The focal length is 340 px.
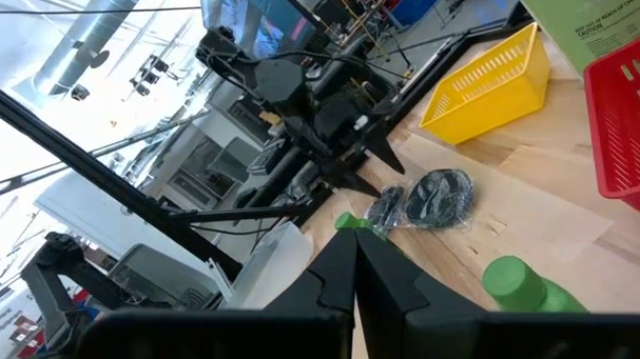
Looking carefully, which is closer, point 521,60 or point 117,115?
point 521,60

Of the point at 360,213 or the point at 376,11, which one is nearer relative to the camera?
the point at 360,213

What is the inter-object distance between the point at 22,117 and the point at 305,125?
1.869 ft

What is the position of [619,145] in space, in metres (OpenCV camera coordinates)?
(0.204, -0.023, 0.230)

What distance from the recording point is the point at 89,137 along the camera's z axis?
3655mm

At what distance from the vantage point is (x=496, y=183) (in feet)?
1.182

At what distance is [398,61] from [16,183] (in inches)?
167.92

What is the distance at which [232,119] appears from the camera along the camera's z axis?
14.074 ft

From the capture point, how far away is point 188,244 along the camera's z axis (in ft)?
2.506

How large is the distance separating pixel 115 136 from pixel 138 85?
2.022ft

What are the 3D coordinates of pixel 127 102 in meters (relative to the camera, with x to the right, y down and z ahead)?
(-2.123, -0.846, 3.758)

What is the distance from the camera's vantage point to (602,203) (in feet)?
0.826

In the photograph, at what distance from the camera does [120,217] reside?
361.3 centimetres

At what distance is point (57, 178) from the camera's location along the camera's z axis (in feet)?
11.518

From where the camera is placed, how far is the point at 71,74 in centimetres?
326.1

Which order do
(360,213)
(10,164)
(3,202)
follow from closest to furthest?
(360,213) → (10,164) → (3,202)

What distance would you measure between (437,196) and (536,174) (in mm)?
106

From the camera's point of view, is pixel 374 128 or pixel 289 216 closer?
pixel 374 128

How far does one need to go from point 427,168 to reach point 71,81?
390.4cm

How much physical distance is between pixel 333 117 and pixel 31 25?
12.208ft

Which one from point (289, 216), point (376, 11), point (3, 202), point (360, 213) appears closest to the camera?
point (360, 213)

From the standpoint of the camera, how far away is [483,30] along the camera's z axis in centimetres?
66.0

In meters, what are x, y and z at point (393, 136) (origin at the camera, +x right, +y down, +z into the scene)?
(0.152, -0.088, 0.703)
